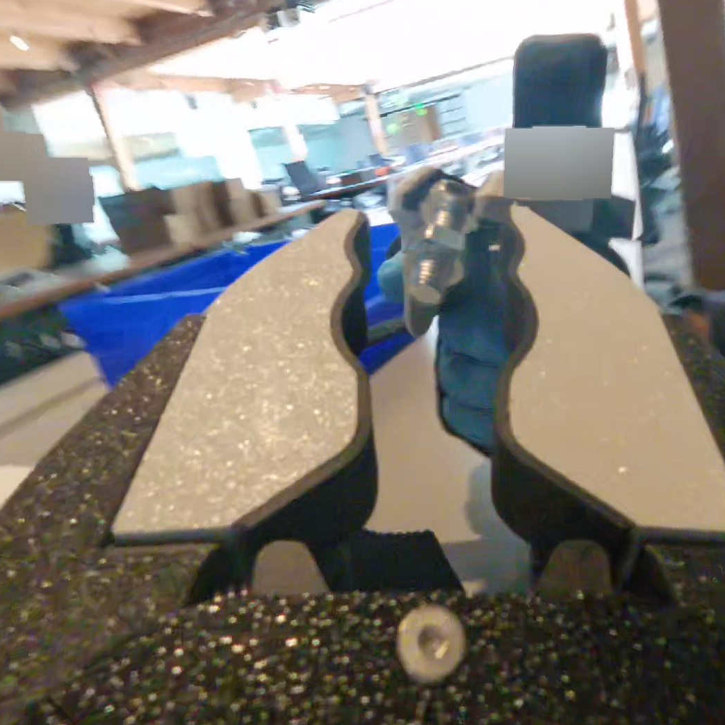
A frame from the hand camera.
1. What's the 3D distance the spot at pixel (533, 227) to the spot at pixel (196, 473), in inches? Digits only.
3.0
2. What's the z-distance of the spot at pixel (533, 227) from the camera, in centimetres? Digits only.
10.9
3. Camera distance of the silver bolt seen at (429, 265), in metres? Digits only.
0.142
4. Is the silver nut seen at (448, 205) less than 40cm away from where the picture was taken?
yes
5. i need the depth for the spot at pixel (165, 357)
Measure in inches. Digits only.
3.5
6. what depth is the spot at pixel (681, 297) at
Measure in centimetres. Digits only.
28.1
